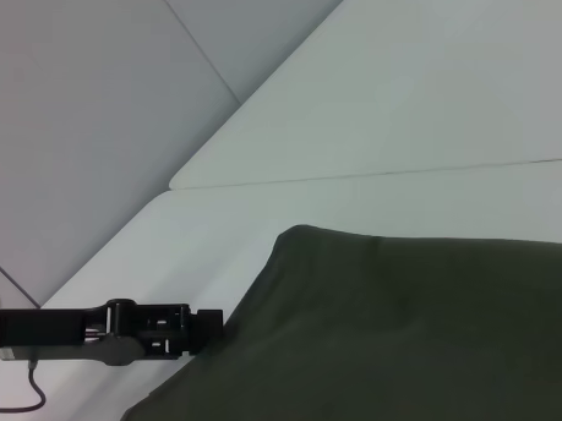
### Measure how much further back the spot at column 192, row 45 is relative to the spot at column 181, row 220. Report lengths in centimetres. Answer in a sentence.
How much farther the spot at column 192, row 45 is than the spot at column 181, row 220 from the camera: 18.7 cm.

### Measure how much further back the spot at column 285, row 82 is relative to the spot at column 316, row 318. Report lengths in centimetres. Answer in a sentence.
How much farther the spot at column 285, row 82 is than the spot at column 316, row 318 from the camera: 51.5 cm.

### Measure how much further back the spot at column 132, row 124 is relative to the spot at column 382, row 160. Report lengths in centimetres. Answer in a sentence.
How much farther the spot at column 132, row 124 is than the spot at column 382, row 160 from the camera: 32.7 cm.

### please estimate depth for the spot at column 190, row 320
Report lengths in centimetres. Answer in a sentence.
The distance from the camera to the spot at column 190, row 320 is 56.4 cm.

